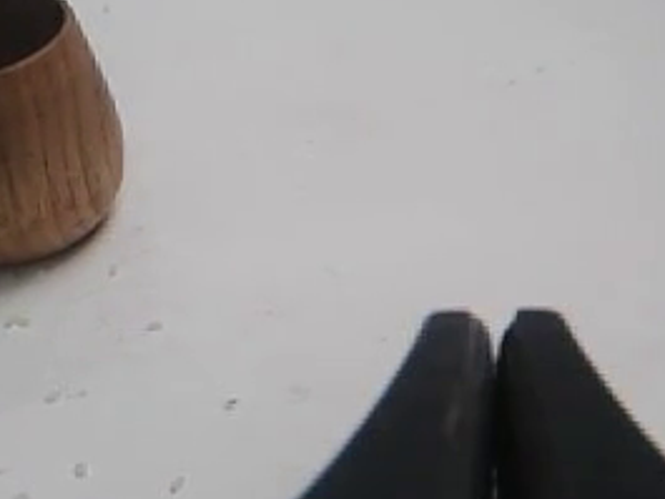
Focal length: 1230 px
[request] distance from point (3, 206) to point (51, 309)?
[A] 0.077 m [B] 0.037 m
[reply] [B]
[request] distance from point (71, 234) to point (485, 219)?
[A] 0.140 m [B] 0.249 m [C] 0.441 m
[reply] [A]
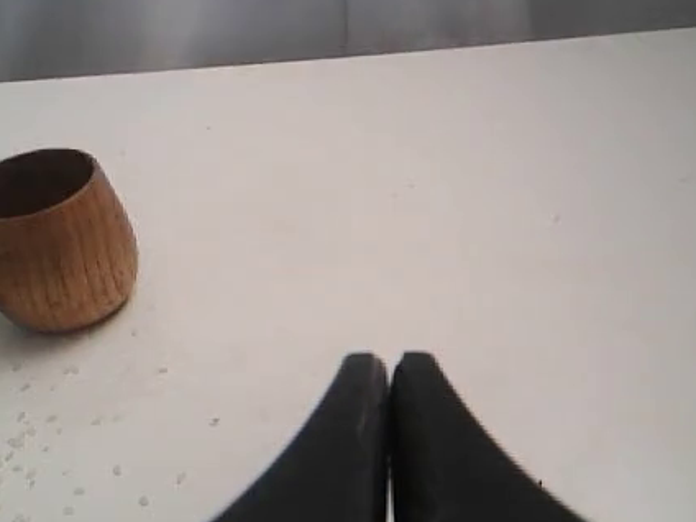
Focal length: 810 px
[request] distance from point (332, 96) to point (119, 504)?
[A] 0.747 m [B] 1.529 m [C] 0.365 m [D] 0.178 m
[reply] [C]
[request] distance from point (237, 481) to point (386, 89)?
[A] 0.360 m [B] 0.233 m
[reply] [A]
